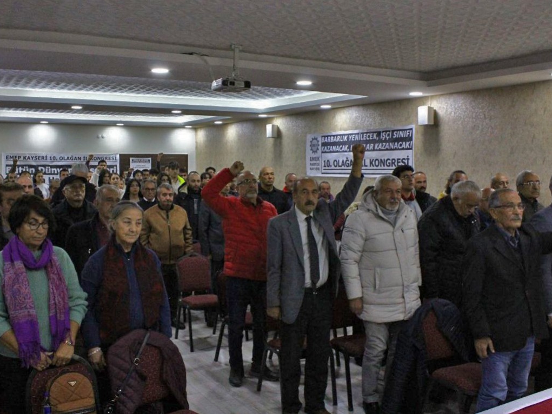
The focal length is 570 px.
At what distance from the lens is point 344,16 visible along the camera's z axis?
178 inches

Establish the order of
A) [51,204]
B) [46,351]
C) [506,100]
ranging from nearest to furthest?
[46,351] < [51,204] < [506,100]

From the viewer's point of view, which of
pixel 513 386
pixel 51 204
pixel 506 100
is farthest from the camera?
pixel 506 100

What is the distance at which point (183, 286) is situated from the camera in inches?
213

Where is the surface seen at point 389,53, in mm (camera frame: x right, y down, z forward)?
(1186, -1607, 5986)

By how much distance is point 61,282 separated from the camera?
2.73 m

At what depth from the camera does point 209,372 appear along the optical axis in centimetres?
469

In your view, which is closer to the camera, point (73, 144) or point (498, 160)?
point (498, 160)

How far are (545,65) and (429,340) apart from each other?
409 centimetres

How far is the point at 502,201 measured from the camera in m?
3.04

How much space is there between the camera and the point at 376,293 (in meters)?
3.58

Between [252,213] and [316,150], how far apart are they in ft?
22.2

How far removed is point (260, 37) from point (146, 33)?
40.0 inches

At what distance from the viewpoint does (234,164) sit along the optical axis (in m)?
4.11

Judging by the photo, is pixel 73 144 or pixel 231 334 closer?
pixel 231 334

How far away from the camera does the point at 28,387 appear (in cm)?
250

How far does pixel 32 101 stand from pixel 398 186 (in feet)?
24.2

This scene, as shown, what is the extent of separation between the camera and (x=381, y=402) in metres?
3.55

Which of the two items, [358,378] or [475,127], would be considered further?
[475,127]

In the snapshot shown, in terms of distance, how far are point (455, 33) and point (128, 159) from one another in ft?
37.5

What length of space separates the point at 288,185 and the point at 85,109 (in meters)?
4.66

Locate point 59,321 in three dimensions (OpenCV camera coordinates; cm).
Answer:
(-101, 53, 268)

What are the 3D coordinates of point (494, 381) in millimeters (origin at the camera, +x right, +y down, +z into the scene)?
(1136, 905, 2970)
